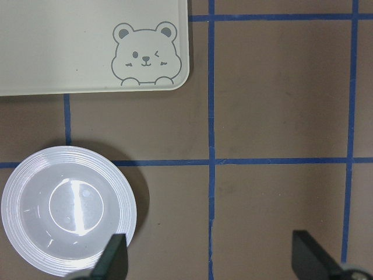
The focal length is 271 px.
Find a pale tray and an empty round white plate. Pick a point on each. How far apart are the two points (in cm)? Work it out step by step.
Pale tray: at (88, 47), depth: about 44.4 cm
Empty round white plate: at (69, 210), depth: about 47.0 cm
Gap across the image: about 27.7 cm
Depth gap = 47.0 - 44.4 = 2.6 cm
Straight-line distance = sqrt(gap across the image^2 + depth gap^2) = sqrt(27.7^2 + 2.6^2) = 27.8 cm
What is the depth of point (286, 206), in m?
0.47
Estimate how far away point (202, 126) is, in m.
0.46
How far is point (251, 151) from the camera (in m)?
0.46
